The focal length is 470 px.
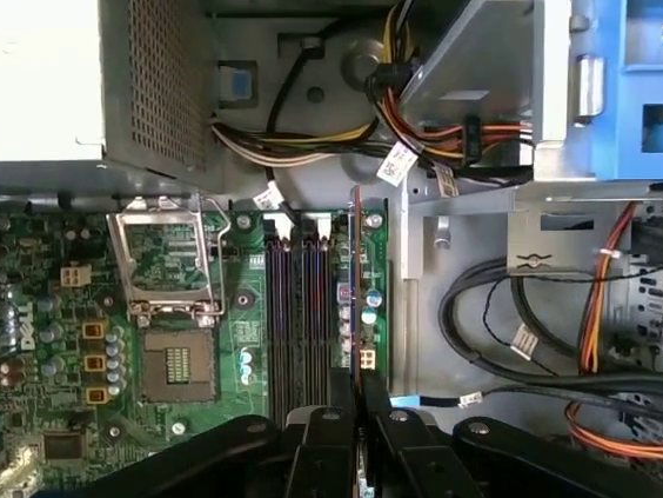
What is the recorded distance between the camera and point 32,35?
110mm

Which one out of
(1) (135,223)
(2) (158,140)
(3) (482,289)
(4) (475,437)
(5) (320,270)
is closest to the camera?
(4) (475,437)

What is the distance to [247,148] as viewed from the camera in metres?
0.24

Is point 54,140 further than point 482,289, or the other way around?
point 482,289

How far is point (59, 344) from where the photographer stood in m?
0.26

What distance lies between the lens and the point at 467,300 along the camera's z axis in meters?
0.28

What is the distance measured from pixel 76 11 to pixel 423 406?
0.840 ft

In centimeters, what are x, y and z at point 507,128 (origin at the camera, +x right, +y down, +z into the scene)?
(9.1, -6.2, 24.2)

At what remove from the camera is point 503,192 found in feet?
0.43

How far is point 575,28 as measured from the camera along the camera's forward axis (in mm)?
111

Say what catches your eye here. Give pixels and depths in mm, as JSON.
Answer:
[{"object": "motherboard", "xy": [51, 359], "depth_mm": 252}]

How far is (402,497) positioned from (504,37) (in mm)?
125

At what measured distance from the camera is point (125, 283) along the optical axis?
24.3 cm

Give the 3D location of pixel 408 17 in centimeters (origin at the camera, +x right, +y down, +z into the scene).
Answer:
(3.4, -10.1, 20.5)

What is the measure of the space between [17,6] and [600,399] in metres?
0.28

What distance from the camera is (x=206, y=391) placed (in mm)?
258

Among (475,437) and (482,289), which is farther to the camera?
(482,289)

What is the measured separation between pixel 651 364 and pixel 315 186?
21.7cm
